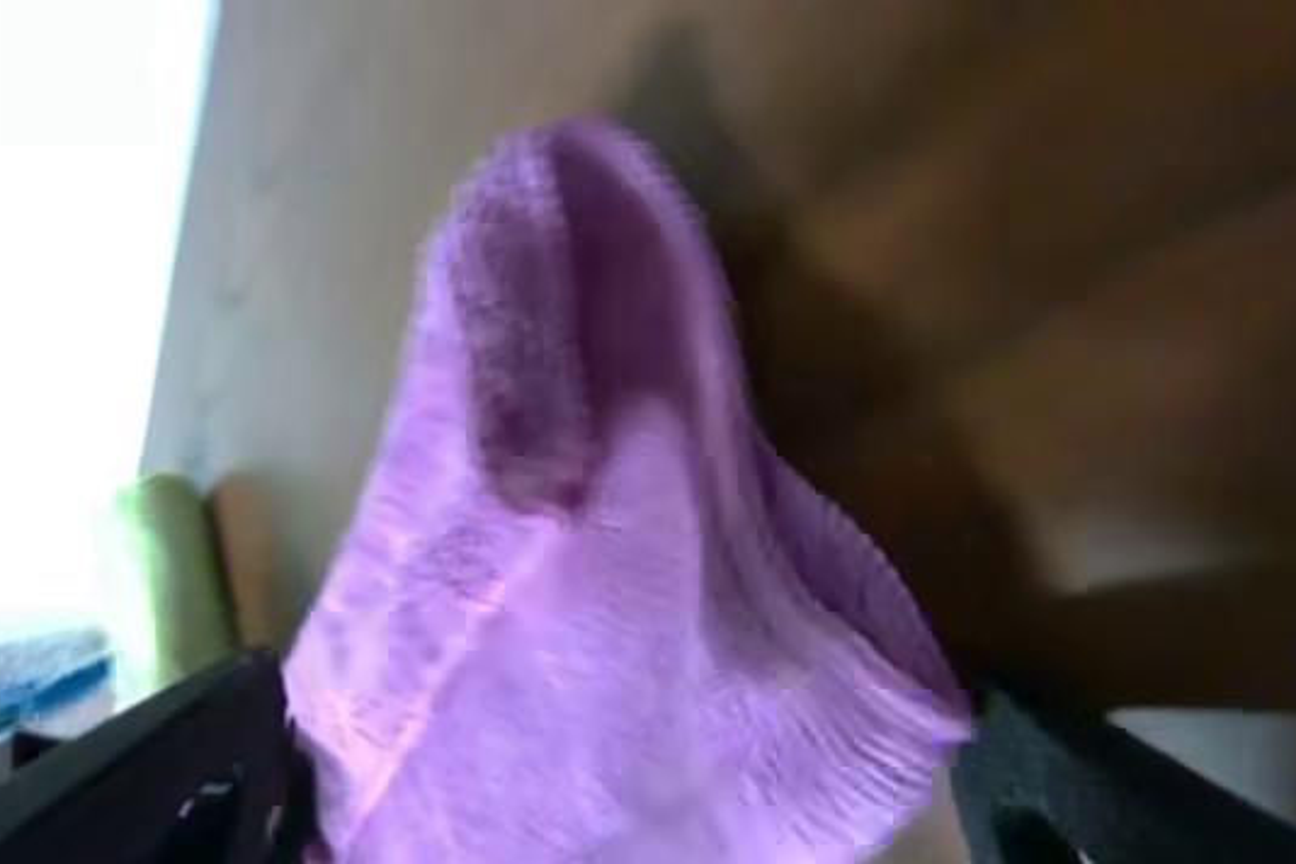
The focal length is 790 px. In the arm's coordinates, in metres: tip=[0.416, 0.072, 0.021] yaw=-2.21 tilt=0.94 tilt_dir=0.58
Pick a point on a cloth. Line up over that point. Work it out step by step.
Cloth: at (617, 673)
Spot straight below the gripper: (730, 667)
Offset right in the picture: about -0.026 m
Offset up in the picture: about -0.010 m
Picture right, in the arm's axes = (cos(yaw), sin(yaw)) = (cos(-2.21), sin(-2.21)) = (-0.597, -0.803)
Picture up, in the arm's axes = (-sin(yaw), cos(yaw)) = (0.803, -0.597)
Move = offset right * picture right + offset up * picture up = -0.026 * (-0.597, -0.803) + (-0.010) * (0.803, -0.597) = (0.007, 0.027) m
Goal = tip + move = (0.416, 0.072) + (0.007, 0.027) = (0.423, 0.099) m
Length of the move = sqrt(0.007^2 + 0.027^2) = 0.028 m
Lined up to begin with (within 0.02 m)? 0.028 >= 0.02, so no
